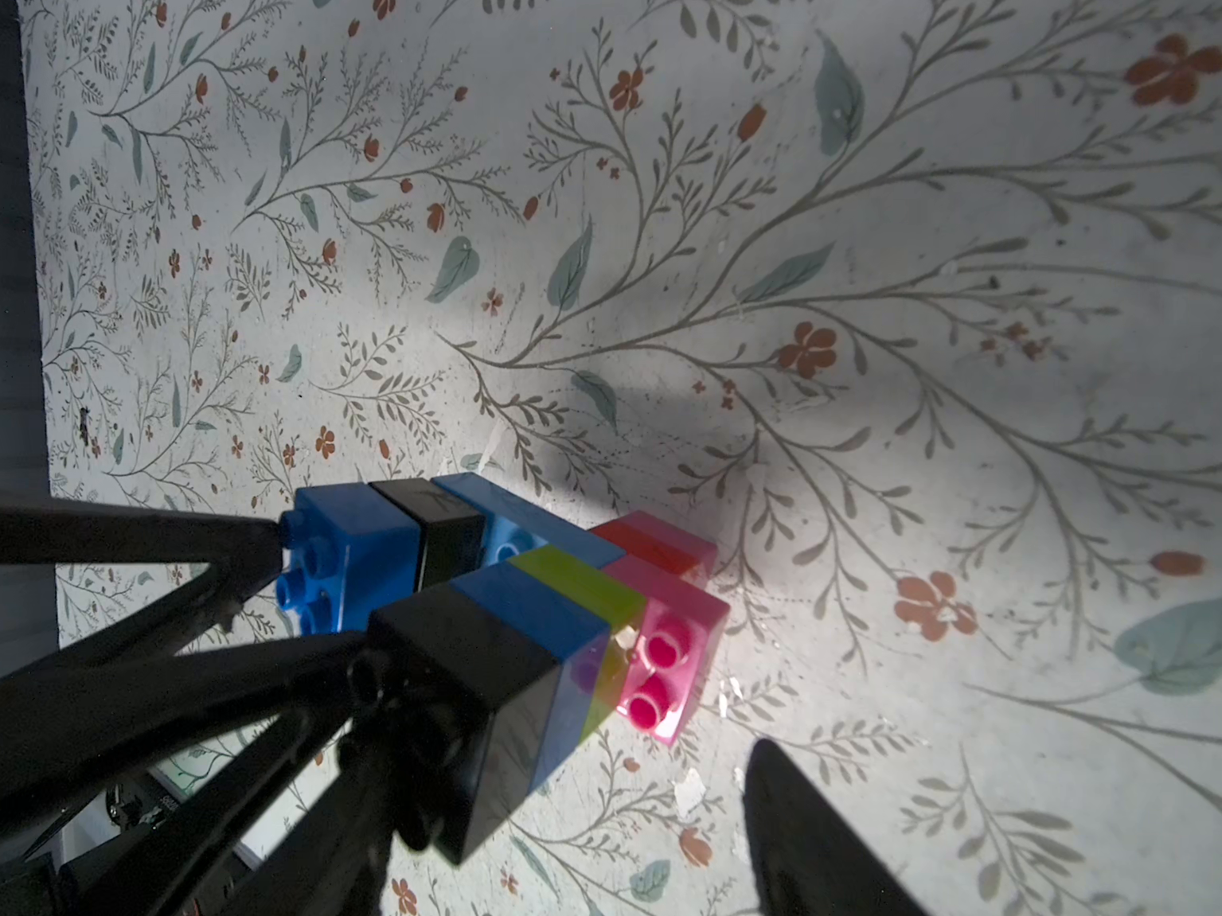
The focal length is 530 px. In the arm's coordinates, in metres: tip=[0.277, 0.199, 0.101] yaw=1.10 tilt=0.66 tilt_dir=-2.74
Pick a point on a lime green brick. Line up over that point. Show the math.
Lime green brick: at (604, 596)
Spot straight below the gripper: (666, 678)
Offset right in the picture: about -0.011 m
Offset up in the picture: about 0.019 m
Picture right, in the arm's axes = (cos(yaw), sin(yaw)) = (cos(1.10), sin(1.10)) = (0.454, 0.891)
Picture up, in the arm's axes = (-sin(yaw), cos(yaw)) = (-0.891, 0.454)
Move = offset right * picture right + offset up * picture up = -0.011 * (0.454, 0.891) + 0.019 * (-0.891, 0.454) = (-0.022, -0.001) m
New position = tip + move = (0.277, 0.199) + (-0.022, -0.001) = (0.255, 0.198) m
Distance to move = sqrt((-0.022)^2 + (-0.001)^2) = 0.022 m
Lined up to begin with (within 0.02 m)? 0.022 >= 0.02, so no
